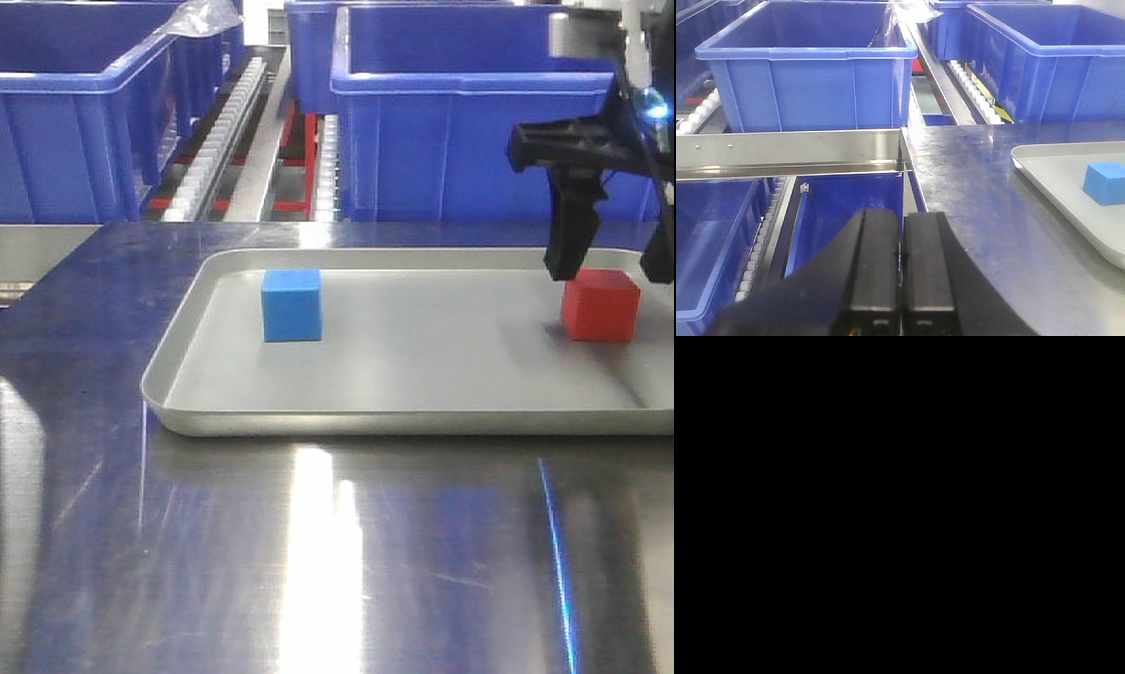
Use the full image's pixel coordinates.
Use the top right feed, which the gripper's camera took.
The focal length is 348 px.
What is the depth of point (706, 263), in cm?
102.1
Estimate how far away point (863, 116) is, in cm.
62.2
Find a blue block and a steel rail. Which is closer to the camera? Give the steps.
Blue block: pixel (1105, 183), depth ≈ 36.9 cm
Steel rail: pixel (789, 150), depth ≈ 63.8 cm
Compare the depths: 36.9 < 63.8
Closer: blue block
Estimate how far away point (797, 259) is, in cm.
87.5
